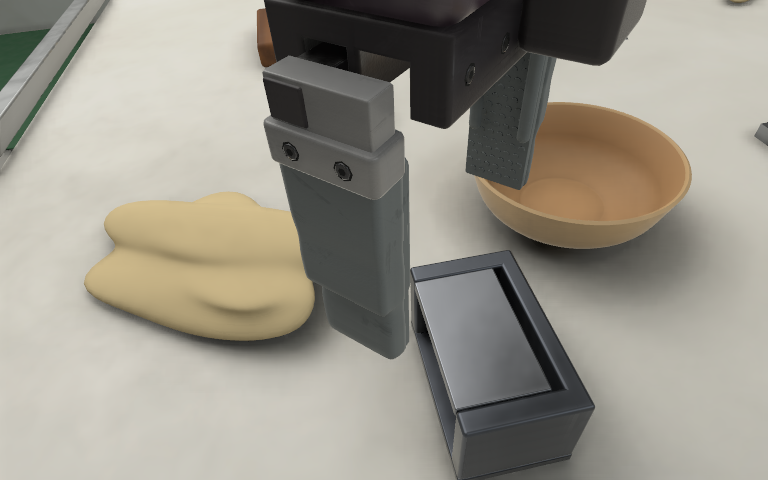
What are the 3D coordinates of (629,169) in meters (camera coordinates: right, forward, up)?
(0.193, 0.381, 0.055)

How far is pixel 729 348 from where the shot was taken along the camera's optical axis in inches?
11.31

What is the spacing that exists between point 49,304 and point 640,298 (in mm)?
404

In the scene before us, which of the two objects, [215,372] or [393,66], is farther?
[215,372]

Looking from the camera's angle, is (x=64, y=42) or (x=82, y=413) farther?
(x=64, y=42)

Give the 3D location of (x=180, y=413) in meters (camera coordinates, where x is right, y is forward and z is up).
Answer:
(-0.116, 0.277, -0.099)

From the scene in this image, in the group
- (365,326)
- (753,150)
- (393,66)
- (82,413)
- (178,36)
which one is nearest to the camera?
(393,66)

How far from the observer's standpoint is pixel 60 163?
47.1 cm

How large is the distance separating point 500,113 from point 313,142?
121 mm

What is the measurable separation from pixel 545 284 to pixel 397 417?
5.41 inches

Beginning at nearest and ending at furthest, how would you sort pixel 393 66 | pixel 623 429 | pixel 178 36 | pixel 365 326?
pixel 393 66 < pixel 365 326 < pixel 623 429 < pixel 178 36

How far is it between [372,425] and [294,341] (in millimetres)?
76

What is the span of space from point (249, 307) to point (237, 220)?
7.5 cm

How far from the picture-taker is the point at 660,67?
54.4 cm

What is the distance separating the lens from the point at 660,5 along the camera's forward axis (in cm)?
67.5

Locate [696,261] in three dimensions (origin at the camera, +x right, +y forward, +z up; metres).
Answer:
(0.217, 0.337, -0.015)

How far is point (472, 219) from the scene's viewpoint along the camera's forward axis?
381 millimetres

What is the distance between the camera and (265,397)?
0.28 m

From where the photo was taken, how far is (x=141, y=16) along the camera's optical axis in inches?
29.96

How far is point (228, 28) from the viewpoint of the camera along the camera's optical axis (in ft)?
2.31

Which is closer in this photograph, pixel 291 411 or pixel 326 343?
pixel 291 411

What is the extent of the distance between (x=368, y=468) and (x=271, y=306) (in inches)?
4.24

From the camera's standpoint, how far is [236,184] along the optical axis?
0.43 meters
